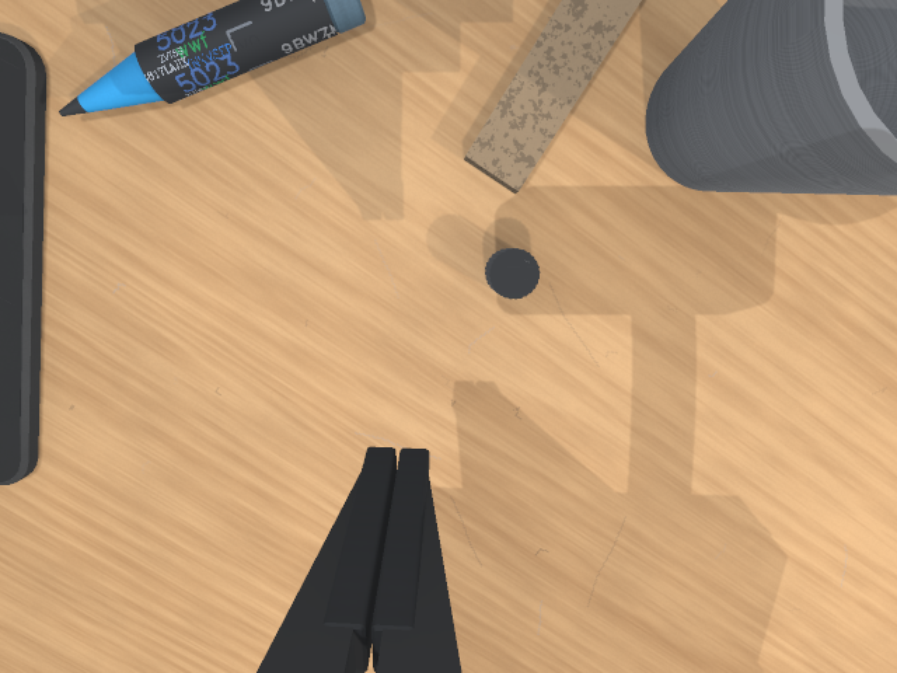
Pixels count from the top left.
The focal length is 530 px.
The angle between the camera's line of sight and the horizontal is 80 degrees.
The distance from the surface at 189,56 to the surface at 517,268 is 12.1 cm.
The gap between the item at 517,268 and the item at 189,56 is 8.5 cm.
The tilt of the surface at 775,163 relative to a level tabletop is 84 degrees.
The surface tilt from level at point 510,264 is 0 degrees.
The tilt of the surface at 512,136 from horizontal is 0 degrees.
